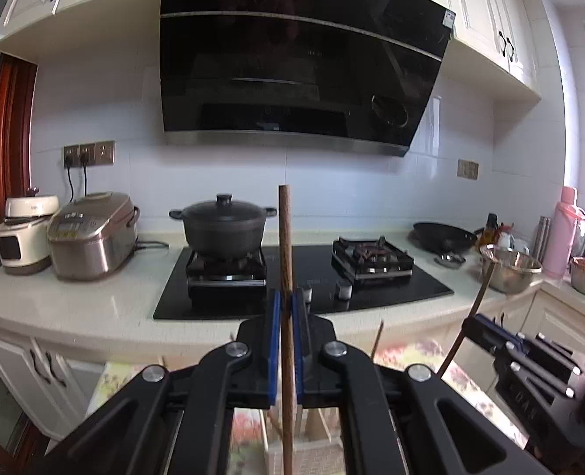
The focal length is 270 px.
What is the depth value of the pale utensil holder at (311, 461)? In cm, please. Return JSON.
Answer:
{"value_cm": 25.2}
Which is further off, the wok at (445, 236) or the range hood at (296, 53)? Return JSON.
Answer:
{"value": "wok"}
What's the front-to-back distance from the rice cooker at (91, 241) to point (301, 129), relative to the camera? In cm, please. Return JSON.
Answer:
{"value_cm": 28.1}
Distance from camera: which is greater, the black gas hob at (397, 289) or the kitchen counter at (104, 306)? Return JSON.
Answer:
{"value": "black gas hob"}
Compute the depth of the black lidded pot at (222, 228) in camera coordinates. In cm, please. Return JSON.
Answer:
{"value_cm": 63.4}
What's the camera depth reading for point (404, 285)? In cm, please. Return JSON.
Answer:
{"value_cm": 73.1}
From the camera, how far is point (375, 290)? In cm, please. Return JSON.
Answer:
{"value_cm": 70.3}
